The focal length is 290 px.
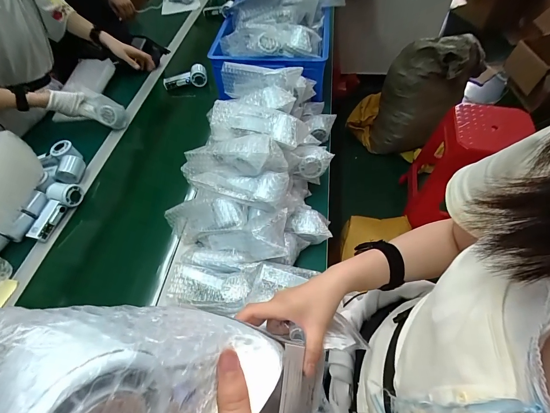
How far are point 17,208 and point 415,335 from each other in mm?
834

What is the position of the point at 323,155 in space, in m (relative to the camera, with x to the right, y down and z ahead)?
(0.106, -0.111, 0.629)

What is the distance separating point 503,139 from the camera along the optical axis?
1062 mm

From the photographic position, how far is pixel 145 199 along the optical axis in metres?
0.975

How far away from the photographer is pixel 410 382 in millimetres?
277

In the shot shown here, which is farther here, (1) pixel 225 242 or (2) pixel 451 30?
(2) pixel 451 30

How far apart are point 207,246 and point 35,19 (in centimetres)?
86.7

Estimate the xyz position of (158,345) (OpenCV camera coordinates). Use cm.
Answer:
(-5.2, 6.3, 13.0)

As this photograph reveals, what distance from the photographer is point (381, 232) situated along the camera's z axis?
4.594 feet

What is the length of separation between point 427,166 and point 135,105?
1.450 metres

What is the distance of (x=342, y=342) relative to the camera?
33.5cm

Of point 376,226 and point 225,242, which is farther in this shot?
point 376,226

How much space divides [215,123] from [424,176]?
1406mm

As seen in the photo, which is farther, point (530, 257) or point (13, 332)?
point (530, 257)

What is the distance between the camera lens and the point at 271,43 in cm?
75.9

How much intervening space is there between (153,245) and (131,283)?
0.136 meters

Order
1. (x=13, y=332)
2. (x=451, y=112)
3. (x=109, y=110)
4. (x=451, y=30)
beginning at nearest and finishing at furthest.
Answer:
(x=13, y=332) < (x=109, y=110) < (x=451, y=112) < (x=451, y=30)

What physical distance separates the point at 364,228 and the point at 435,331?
1.187 metres

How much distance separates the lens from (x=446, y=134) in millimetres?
1100

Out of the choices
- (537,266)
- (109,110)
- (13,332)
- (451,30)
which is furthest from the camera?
(451,30)

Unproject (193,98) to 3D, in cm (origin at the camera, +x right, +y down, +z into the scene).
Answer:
(-29.6, -39.1, 104.4)

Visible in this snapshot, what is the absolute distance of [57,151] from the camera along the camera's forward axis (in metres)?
0.778

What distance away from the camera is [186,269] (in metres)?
0.576
